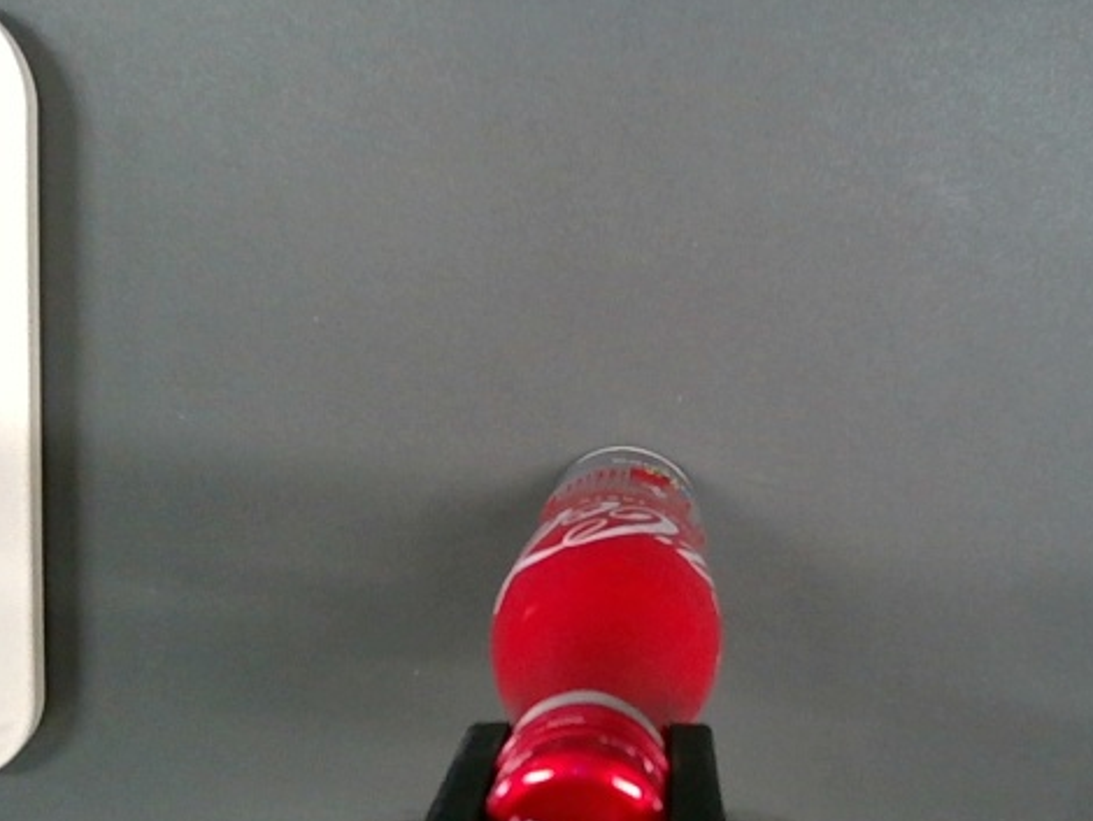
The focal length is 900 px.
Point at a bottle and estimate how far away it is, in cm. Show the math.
Location: (605, 610)
Endpoints: (499, 682), (711, 688)
Size in pixels = √((711 − 499)² + (688 − 682)²) = 212 px
Actual size ≈ 4.2 cm
Distance = focal length × actual size ÷ size in pixels = 900 × 4.2 ÷ 212 = 17.8 cm
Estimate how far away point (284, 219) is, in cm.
29.2
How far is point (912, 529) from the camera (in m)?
0.310
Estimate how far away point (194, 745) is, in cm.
32.5
